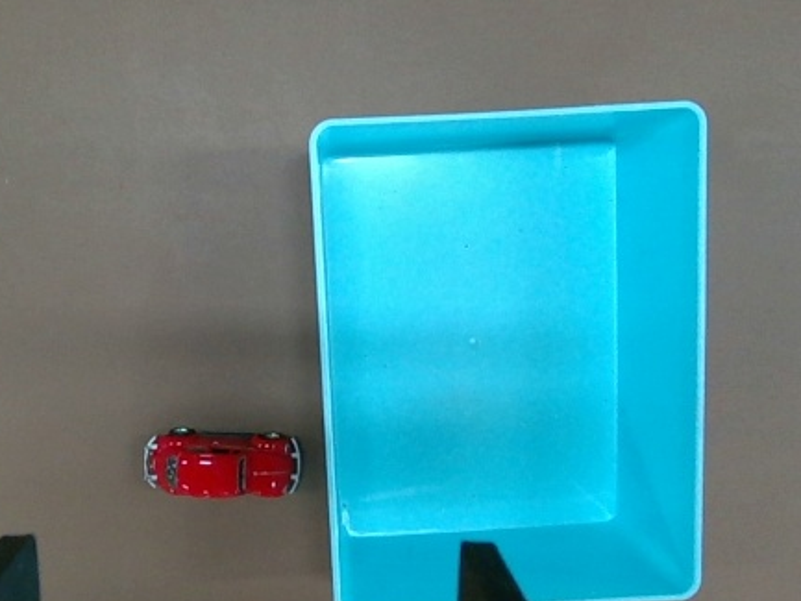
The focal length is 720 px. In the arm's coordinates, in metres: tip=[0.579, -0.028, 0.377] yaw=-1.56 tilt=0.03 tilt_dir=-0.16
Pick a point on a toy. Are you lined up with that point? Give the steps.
Toy: at (224, 465)
Going straight down, the gripper lands at: (280, 336)
Gap right in the picture: about -0.041 m
Gap up in the picture: about -0.088 m
Picture right, in the arm's axes = (cos(yaw), sin(yaw)) = (cos(-1.56), sin(-1.56)) = (0.011, -1.000)
Picture up, in the arm's axes = (-sin(yaw), cos(yaw)) = (1.000, 0.011)
Move = gap right * picture right + gap up * picture up = -0.041 * (0.011, -1.000) + (-0.088) * (1.000, 0.011) = (-0.088, 0.040) m
New position = tip + move = (0.579, -0.028) + (-0.088, 0.040) = (0.491, 0.012) m
Length of the move = sqrt((-0.088)^2 + 0.040^2) = 0.097 m
Lined up (within 0.02 m)? 0.097 >= 0.02, so no
